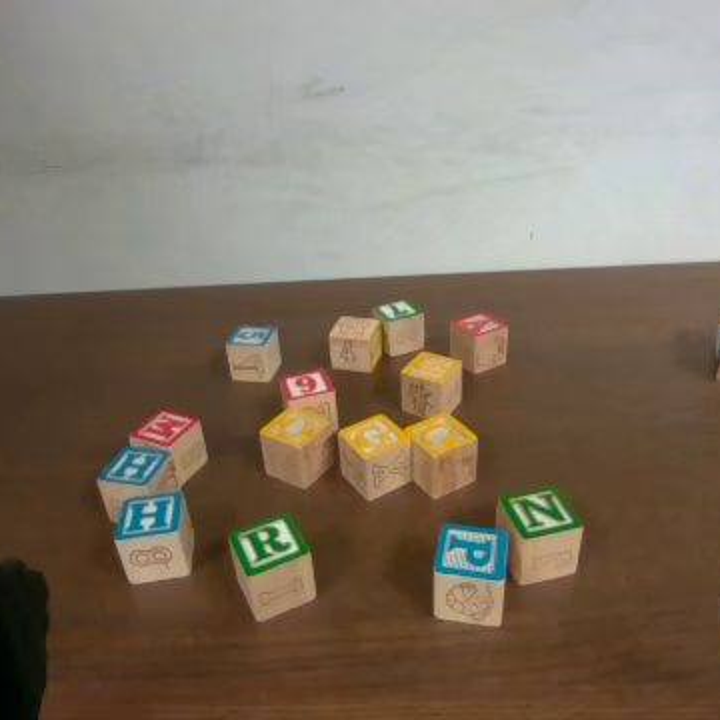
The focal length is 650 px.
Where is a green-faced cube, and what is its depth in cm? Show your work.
Pixel: (537, 517)
Opposite edges: (531, 491), (553, 577)
Span in pixels = sqrt((553 - 531)^2 + (577 - 491)^2) = 89 px
Actual span ≈ 4.0 cm
Distance = focal length * actual span / span in pixels = 650 * 4.0 / 89 = 29.2 cm
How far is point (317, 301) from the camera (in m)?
0.586
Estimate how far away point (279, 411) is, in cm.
44.0
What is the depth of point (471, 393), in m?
0.447
